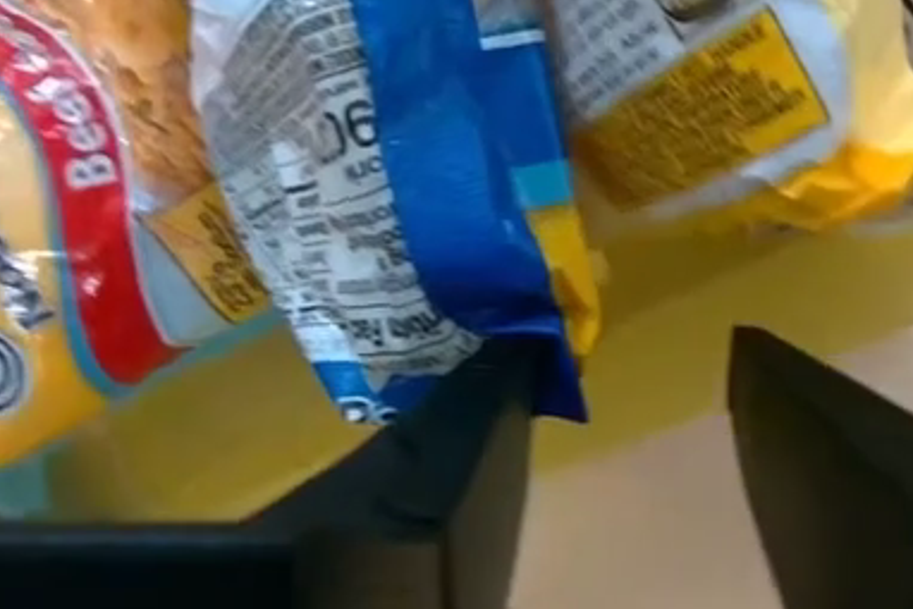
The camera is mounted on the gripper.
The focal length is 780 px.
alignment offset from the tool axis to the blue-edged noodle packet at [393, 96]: 3.1 cm left / 3.8 cm up
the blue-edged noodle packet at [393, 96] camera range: 9.2 cm
